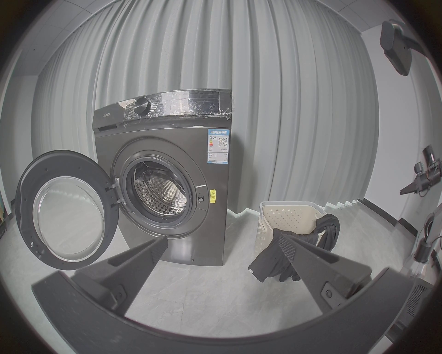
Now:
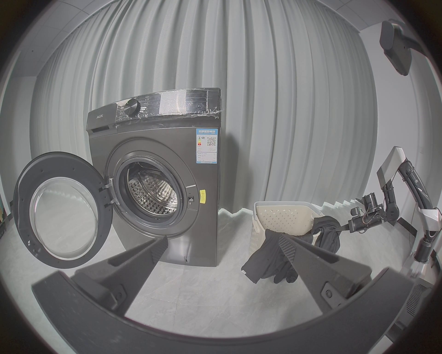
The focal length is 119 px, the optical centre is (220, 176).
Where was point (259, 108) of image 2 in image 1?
[264, 109]
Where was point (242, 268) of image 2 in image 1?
[249, 267]
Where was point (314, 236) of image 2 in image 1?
[319, 234]
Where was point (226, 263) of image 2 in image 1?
[232, 262]
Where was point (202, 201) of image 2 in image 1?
[211, 201]
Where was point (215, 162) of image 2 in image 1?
[226, 162]
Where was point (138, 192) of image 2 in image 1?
[143, 191]
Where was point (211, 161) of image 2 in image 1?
[222, 162]
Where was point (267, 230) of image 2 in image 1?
[275, 229]
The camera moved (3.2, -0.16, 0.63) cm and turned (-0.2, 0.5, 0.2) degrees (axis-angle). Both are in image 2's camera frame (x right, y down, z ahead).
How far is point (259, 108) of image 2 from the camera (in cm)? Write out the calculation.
Same point in image 1: (264, 109)
Lens distortion: too large to triangulate
Estimated depth ~ 84.4 cm
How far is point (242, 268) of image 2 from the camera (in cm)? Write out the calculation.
Same point in image 1: (249, 267)
Lens distortion: too large to triangulate
Estimated depth ~ 47.3 cm
